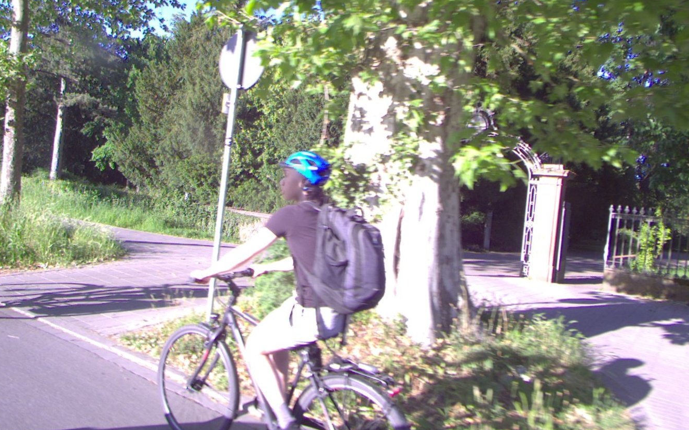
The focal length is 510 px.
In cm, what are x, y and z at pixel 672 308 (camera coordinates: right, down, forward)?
(716, 196, 1164)

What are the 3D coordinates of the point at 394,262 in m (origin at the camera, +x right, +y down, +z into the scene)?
(0.23, 0.21, 2.36)

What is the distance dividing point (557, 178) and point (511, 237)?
16.7 m

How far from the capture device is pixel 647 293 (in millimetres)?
13649

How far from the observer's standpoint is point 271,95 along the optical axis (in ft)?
18.5

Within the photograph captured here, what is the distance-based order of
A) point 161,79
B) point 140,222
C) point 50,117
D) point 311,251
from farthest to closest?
point 50,117
point 161,79
point 140,222
point 311,251

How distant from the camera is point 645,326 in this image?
8.45 metres

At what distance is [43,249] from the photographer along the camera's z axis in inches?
322

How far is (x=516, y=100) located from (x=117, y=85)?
56.7 meters

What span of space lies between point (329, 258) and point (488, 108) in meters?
2.70

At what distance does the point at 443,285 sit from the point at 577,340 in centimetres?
317

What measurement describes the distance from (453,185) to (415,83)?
101cm

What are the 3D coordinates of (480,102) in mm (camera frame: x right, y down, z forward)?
(1277, -1027, 4903)

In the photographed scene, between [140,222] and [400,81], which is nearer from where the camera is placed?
[400,81]

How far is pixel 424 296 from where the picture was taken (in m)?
4.66

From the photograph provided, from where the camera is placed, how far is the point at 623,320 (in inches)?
347

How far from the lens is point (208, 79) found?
3332cm

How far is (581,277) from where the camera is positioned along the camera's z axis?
18.1 meters

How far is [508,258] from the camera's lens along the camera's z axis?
23325 mm

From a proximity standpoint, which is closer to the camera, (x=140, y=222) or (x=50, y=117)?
(x=140, y=222)

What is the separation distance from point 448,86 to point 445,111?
0.72 feet

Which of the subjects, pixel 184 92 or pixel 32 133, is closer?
pixel 184 92

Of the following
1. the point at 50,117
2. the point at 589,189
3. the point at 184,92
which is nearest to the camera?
the point at 589,189
